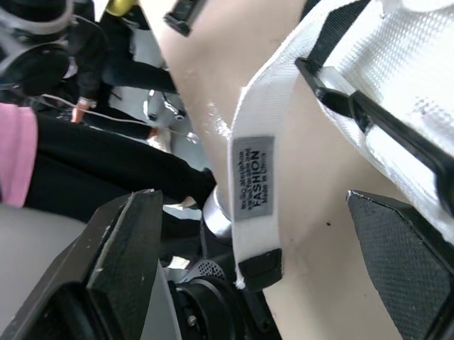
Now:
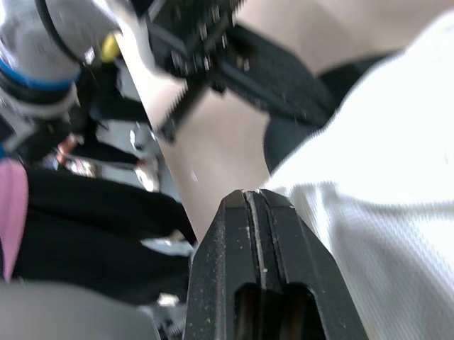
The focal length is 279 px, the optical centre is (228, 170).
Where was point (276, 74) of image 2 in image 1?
out of view
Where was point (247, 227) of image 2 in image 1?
on the gripper
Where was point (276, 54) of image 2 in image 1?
out of view
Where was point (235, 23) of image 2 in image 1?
out of view
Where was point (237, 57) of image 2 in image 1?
out of view
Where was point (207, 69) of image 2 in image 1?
out of view
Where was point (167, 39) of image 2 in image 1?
out of view
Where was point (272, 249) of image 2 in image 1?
on the gripper
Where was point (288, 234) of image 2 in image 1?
on the gripper
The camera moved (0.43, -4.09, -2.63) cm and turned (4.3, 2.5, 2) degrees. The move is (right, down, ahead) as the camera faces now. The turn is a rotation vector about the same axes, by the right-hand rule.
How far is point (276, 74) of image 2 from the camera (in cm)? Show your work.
Match in image 1: out of view, so can't triangulate
Depth by eye ≈ 12.2 cm
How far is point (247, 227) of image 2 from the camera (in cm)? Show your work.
Match in image 1: it moves with the camera, so can't triangulate
Depth by eye ≈ 6.7 cm
